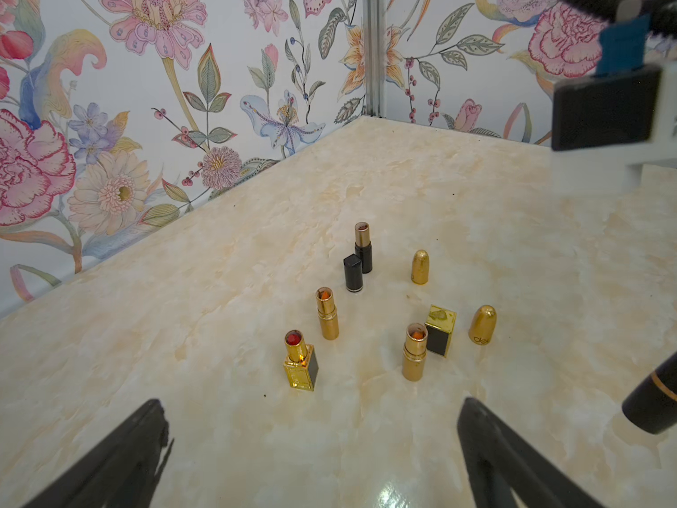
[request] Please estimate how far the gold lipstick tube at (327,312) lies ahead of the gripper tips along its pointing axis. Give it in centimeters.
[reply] Approx. 17.4 cm.
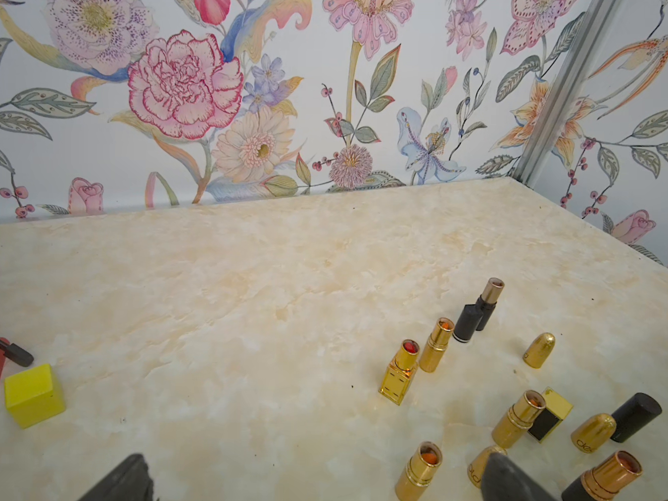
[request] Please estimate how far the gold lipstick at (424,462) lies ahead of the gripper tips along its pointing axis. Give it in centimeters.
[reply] Approx. 8.7 cm.
